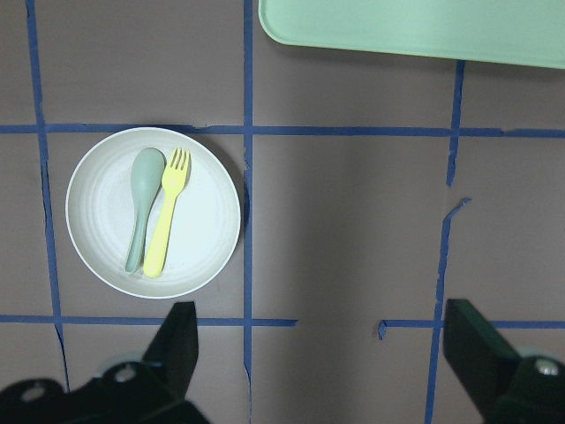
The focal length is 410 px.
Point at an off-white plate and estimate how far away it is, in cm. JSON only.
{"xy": [99, 208], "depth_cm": 48.5}
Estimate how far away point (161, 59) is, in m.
0.461
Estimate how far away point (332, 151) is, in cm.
48.0
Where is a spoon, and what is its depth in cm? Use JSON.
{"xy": [147, 167], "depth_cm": 46.7}
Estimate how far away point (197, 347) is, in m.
0.146
